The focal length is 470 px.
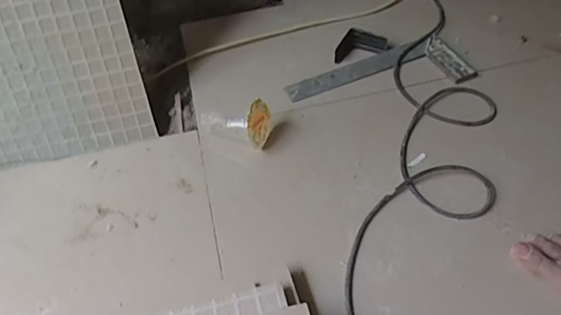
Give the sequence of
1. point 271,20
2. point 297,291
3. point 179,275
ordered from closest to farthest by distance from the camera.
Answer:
point 297,291 → point 179,275 → point 271,20

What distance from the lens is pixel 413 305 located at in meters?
0.56

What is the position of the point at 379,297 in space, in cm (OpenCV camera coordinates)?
(12.0, 17.0, 57.0)

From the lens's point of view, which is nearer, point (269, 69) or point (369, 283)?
point (369, 283)

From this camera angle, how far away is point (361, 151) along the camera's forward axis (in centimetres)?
70.3

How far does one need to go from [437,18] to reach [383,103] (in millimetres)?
261

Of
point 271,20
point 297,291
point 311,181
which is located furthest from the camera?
point 271,20

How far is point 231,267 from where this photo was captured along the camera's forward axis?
0.61 meters

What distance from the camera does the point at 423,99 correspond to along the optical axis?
2.533 feet

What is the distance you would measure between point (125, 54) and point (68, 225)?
0.28m

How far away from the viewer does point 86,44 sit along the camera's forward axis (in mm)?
723

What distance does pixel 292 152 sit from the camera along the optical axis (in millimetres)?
720

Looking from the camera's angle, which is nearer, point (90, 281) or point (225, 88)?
point (90, 281)

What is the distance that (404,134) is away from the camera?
0.73 metres

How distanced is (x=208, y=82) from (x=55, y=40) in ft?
0.81

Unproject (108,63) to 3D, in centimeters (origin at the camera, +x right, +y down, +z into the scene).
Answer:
(-27.2, -14.9, 73.9)

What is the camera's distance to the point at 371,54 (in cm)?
84.4

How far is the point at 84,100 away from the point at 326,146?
397 millimetres

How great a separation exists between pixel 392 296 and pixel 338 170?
7.90 inches

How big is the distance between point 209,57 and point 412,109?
37.0cm

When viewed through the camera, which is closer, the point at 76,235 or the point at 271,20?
the point at 76,235

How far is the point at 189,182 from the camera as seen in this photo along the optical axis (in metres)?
0.69

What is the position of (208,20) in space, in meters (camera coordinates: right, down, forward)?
(-0.153, -0.293, 1.001)
